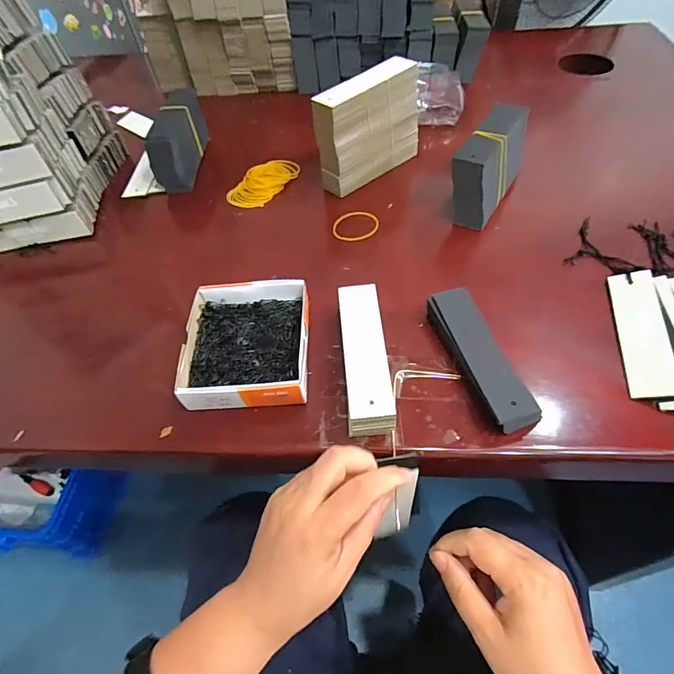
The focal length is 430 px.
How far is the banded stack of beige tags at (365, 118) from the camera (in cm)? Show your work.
Endpoints: (415, 62), (325, 190)
Physical span ≈ 18.0 cm
Apparent span = sqrt((415 - 325)^2 + (190 - 62)^2) = 156 px
Distance = focal length * physical span / apparent span = 430 * 18.0 / 156 = 49.6 cm
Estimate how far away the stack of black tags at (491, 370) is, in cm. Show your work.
Endpoints: (439, 292), (524, 429)
Physical span ≈ 12.9 cm
Apparent span = sqrt((524 - 439)^2 + (429 - 292)^2) = 161 px
Distance = focal length * physical span / apparent span = 430 * 12.9 / 161 = 34.5 cm
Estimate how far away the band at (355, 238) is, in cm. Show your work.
Endpoints: (332, 226), (379, 226)
Physical span ≈ 5.2 cm
Apparent span = 379 - 332 = 47 px
Distance = focal length * physical span / apparent span = 430 * 5.2 / 47 = 47.6 cm
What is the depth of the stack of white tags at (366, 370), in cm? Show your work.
Endpoints: (361, 284), (373, 435)
Physical span ≈ 12.2 cm
Apparent span = sqrt((373 - 361)^2 + (435 - 284)^2) = 151 px
Distance = focal length * physical span / apparent span = 430 * 12.2 / 151 = 34.7 cm
